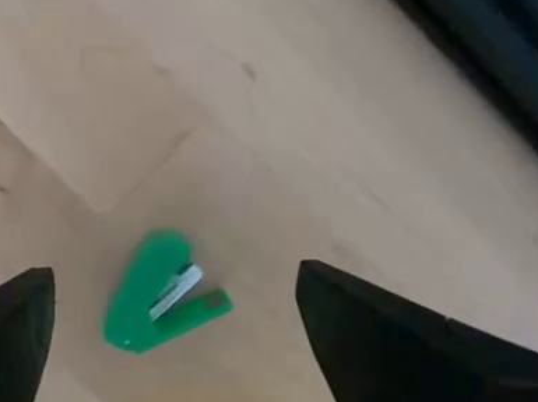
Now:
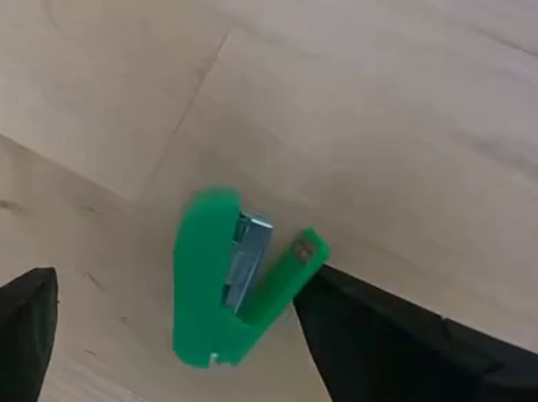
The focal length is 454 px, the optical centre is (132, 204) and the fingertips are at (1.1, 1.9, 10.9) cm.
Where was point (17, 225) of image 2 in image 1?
[3, 207]
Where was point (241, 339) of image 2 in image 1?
[150, 339]
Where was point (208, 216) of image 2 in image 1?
[165, 252]
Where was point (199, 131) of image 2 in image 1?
[164, 184]
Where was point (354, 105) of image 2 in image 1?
[272, 197]
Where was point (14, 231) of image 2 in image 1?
[0, 211]
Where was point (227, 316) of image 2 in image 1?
[147, 320]
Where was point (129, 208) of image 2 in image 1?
[96, 219]
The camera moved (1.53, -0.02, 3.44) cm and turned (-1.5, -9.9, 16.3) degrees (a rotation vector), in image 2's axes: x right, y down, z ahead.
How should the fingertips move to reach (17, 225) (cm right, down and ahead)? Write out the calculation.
Same point in image 1: (3, 207)
Lens distortion: small
Corrected for the turn = (3, 207) rotated by (1.5, 9.9, -16.3) degrees = (88, 219)
Shift in x = 88 − 17 = 71 px
Pixels from centre = 88 − 132 = -44 px
Depth = (focal length × move right − pixels from centre × move ahead) / shift = (454 × 1.53 − (-44) × 3.44) / 71 = (694.62 − (-151.36)) / 71 = 845.98 / 71 = 11.9 cm
Right of the camera = (x − centre x) × depth / focal length = (17 − 132) × 11.9 / 454 = -3.0 cm
Down from the camera = (y − centre y) × depth / focal length = (225 − 204) × 11.9 / 454 = 0.6 cm
From the fingertips = (right, down, depth) − fingertips = (-3.0, 0.6, 11.9) − (1.1, 1.9, 10.9) = (-4.1, -1.3, 1.0) cm
If I closed now, would that point be between the fingertips? maybe
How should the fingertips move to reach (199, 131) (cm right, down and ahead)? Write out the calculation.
Same point in image 1: (164, 184)
Lens distortion: small
Corrected for the turn = (164, 184) rotated by (1.5, 9.9, -16.3) degrees = (235, 152)
Shift in x = 235 − 199 = 36 px
Pixels from centre = 235 − 132 = 103 px
Depth = (focal length × move right − pixels from centre × move ahead) / shift = (454 × 1.53 − 103 × 3.44) / 36 = (694.62 − 354.32) / 36 = 340.3 / 36 = 9.5 cm
Right of the camera = (x − centre x) × depth / focal length = (199 − 132) × 9.5 / 454 = 1.4 cm
Down from the camera = (y − centre y) × depth / focal length = (131 − 204) × 9.5 / 454 = -1.5 cm
From the fingertips = (right, down, depth) − fingertips = (1.4, -1.5, 9.5) − (1.1, 1.9, 10.9) = (0.3, -3.4, -1.4) cm
If I closed now, would that point be between the fingertips? no
